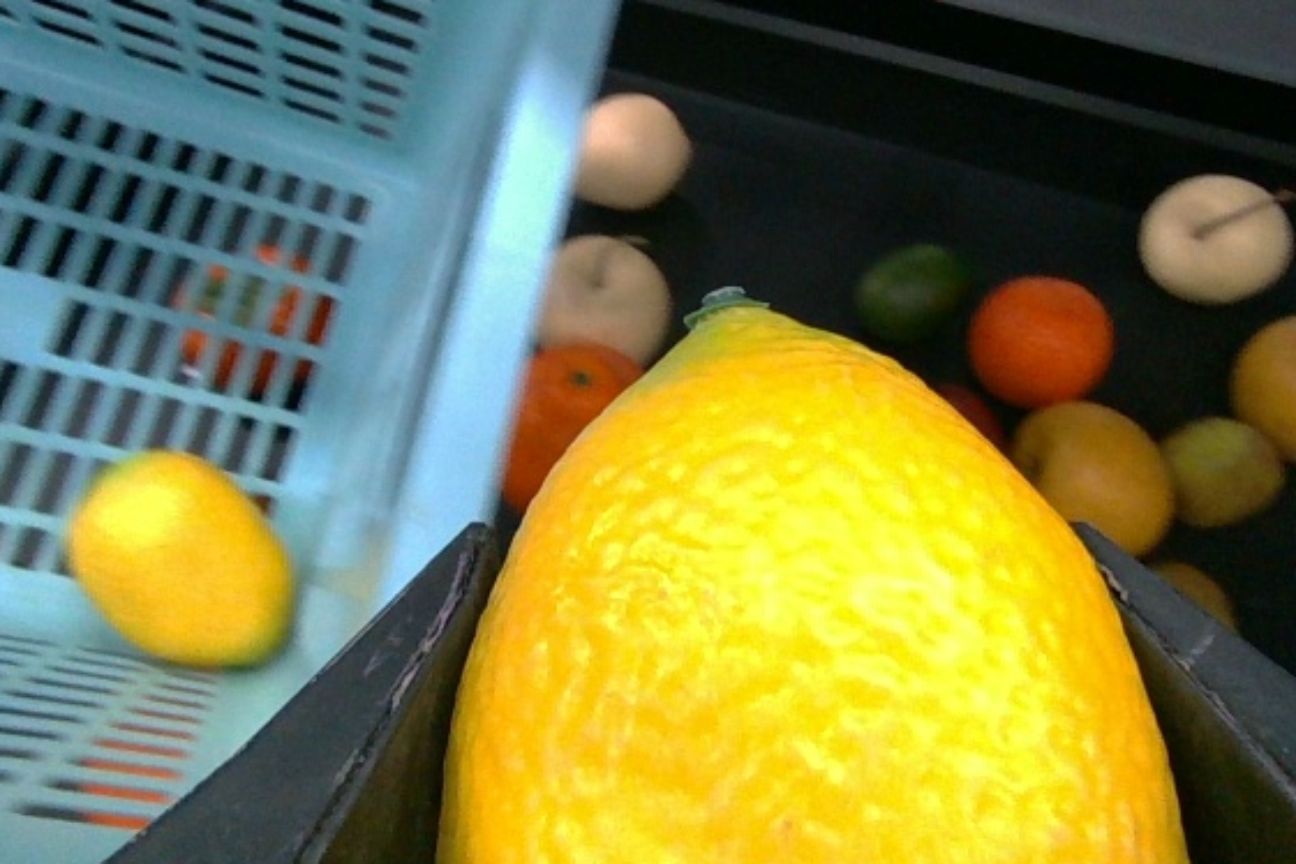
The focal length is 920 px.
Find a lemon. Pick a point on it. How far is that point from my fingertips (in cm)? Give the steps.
Where the fingertips would meet: at (767, 560), depth ≈ 10.0 cm
Lemon: at (812, 576), depth ≈ 6.5 cm
Ahead = object depth - fingertip depth = 6.5 - 10.0 = -3.5 cm
Right of the fingertips ≈ 0.0 cm
Down from the fingertips ≈ -0.7 cm
Distance = sqrt(ahead^2 + right^2 + down^2) = sqrt((-3.5)^2 + 0.0^2 + (-0.7)^2) = 3.6 cm
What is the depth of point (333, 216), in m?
0.383
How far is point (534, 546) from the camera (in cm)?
7.6
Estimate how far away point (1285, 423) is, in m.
0.533
